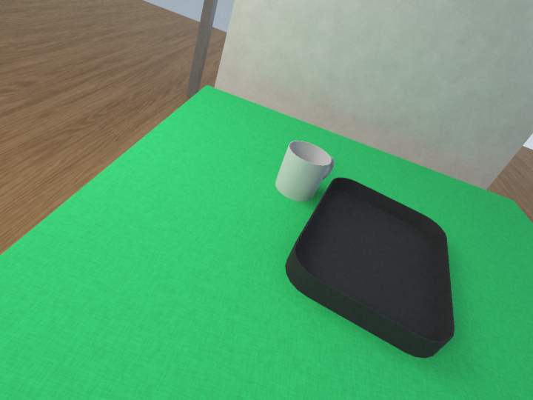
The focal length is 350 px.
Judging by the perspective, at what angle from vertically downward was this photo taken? 57°
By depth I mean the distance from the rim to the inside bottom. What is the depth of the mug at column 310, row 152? 7.9 cm
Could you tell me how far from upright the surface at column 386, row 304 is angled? 90°
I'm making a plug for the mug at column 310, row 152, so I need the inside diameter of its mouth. 7.8 cm
